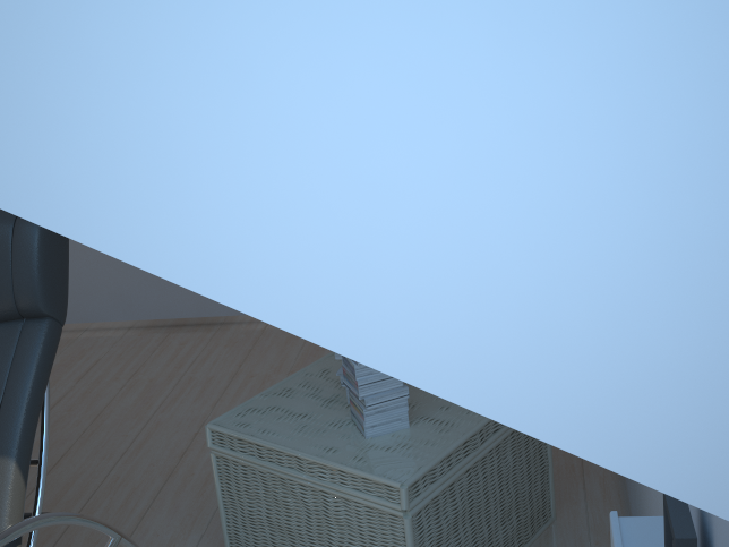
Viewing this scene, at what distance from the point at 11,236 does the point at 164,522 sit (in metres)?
1.32

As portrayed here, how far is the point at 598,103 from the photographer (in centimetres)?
37

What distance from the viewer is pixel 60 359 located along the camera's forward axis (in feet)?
16.4

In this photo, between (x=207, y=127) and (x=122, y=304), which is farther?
(x=122, y=304)

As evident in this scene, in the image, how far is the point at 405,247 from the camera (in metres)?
0.40

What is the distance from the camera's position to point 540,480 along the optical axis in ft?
10.3

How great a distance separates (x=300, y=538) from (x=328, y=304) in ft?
8.43

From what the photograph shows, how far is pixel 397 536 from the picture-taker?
262 cm

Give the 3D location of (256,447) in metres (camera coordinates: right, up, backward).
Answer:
(-0.30, -0.49, -2.87)

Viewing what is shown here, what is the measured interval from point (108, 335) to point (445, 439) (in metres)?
2.94

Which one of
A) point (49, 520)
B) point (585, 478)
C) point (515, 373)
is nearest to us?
point (515, 373)

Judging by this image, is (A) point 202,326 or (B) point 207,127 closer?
(B) point 207,127

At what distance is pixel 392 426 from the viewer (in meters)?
2.80

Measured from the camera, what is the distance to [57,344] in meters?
2.61

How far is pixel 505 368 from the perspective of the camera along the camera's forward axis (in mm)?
407

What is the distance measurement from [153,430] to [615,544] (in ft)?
9.01

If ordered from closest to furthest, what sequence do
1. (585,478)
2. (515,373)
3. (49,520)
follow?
(515,373), (49,520), (585,478)

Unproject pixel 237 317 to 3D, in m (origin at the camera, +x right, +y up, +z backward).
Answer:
(-0.65, -0.22, -5.19)

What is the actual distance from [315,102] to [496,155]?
0.24 feet

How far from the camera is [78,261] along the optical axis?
17.1ft

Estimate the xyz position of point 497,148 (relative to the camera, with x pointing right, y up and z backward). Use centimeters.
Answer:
(5, 5, -38)

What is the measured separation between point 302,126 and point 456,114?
6 centimetres

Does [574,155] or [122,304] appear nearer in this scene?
[574,155]
